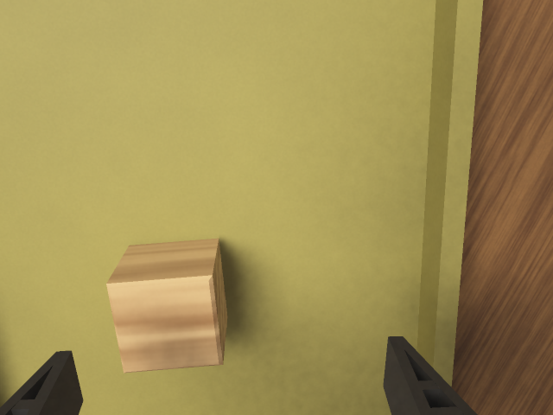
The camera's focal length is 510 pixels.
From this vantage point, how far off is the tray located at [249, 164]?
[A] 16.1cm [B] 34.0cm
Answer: A
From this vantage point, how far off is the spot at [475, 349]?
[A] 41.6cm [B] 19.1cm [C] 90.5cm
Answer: B
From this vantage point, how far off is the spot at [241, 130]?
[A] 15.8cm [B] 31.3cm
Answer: A
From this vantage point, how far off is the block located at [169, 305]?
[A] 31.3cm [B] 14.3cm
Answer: B
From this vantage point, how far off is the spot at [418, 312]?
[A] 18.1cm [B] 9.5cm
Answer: A
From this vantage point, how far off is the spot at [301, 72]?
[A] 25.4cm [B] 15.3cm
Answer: B
